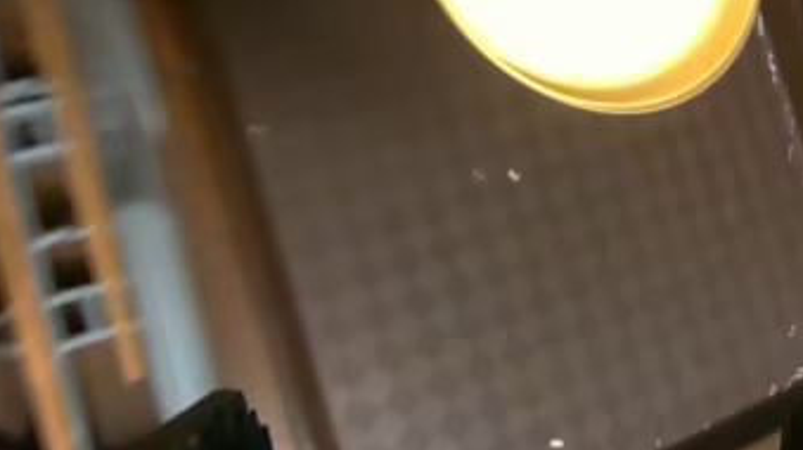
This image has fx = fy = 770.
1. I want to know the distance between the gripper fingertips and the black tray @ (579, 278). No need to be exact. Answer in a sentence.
The Euclidean distance from the gripper fingertips to the black tray @ (579, 278) is 10 inches.
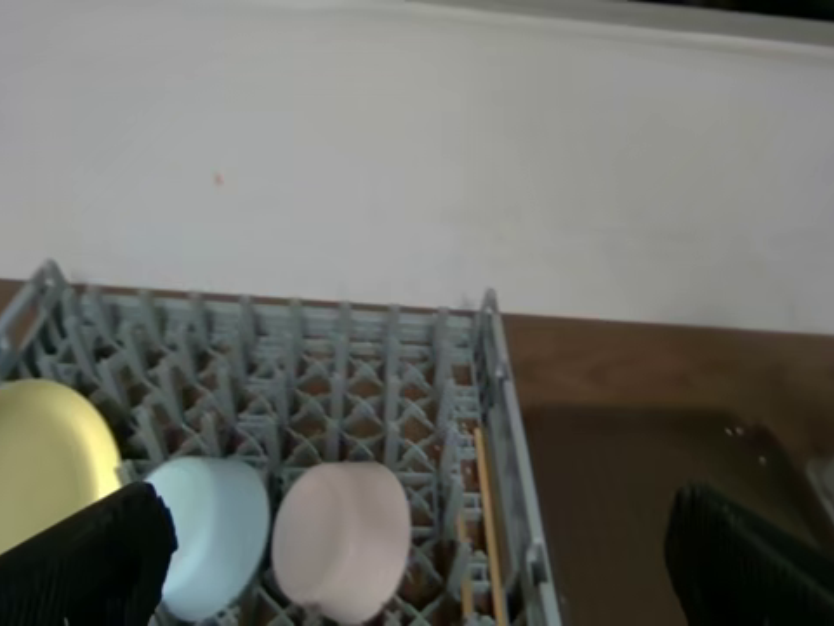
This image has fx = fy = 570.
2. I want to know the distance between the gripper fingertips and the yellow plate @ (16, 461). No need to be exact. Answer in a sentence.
The Euclidean distance from the gripper fingertips to the yellow plate @ (16, 461) is 16 inches.
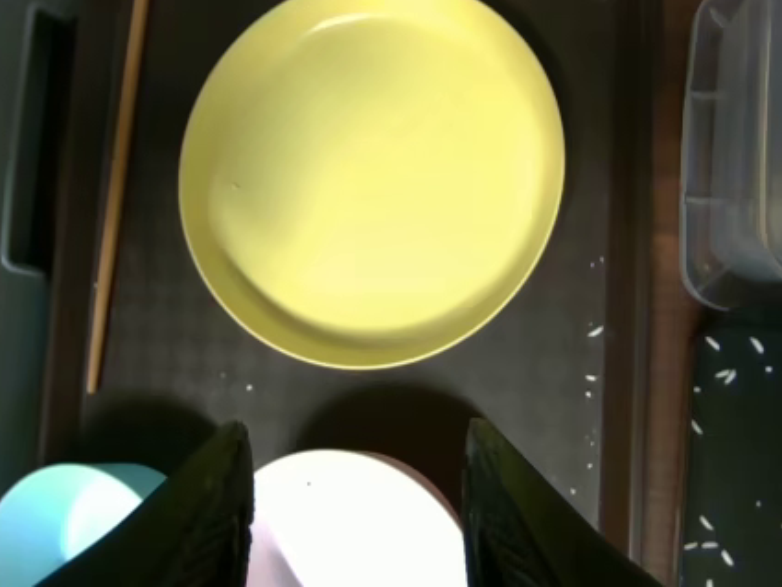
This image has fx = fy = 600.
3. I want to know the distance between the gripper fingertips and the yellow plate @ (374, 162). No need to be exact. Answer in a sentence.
The Euclidean distance from the gripper fingertips to the yellow plate @ (374, 162) is 8 inches.
